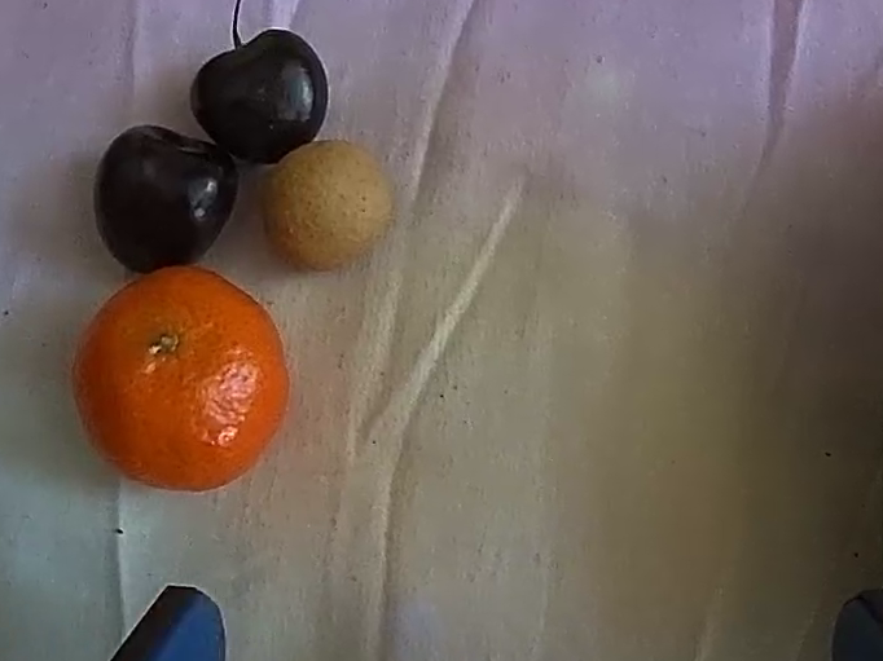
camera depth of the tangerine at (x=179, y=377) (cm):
12.3
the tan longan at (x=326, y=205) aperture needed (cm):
2.6
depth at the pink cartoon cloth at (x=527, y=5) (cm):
17.1
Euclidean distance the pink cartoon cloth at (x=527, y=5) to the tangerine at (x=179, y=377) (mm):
116
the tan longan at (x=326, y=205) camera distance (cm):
14.3
